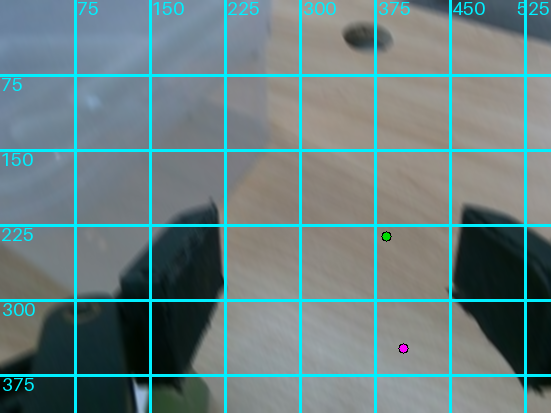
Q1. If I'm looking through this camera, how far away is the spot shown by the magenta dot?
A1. About 195 millimetres.

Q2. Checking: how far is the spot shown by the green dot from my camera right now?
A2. About 235 millimetres.

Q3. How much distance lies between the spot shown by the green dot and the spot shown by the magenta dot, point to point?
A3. About 70 millimetres.

